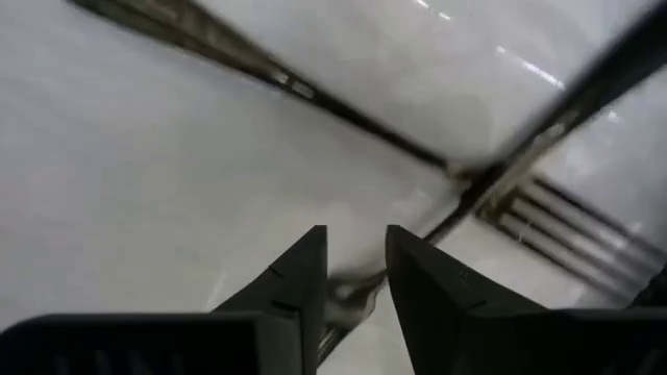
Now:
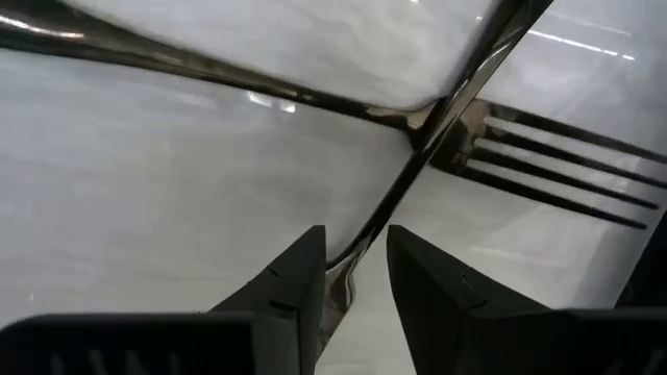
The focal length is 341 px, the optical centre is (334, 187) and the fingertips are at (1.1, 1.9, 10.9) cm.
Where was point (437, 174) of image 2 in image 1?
[476, 223]
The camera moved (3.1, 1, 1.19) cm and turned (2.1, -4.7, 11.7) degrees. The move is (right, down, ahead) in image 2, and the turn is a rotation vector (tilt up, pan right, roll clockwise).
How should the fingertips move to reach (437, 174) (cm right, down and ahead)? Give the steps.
In image 1: (476, 223)
Lens distortion: small
Without the rotation = (476, 223) rotated by (-2.1, 4.7, -11.7) degrees = (516, 203)
Shift in x = 516 - 437 = 79 px
Pixels from centre = 516 - 334 = 182 px
Depth = (focal length × move right - pixels from centre × move ahead) / shift = (341 × 3.1 - 182 × 1.19) / 79 = (1057.1 - 216.58) / 79 = 840.52 / 79 = 10.6 cm
Right of the camera = (x - centre x) × depth / focal length = (437 - 334) × 10.6 / 341 = 3.2 cm
Down from the camera = (y - centre y) × depth / focal length = (174 - 187) × 10.6 / 341 = -0.4 cm
From the fingertips = (right, down, depth) - fingertips = (3.2, -0.4, 10.6) - (1.1, 1.9, 10.9) = (2.1, -2.3, -0.3) cm
Between the fingers? no
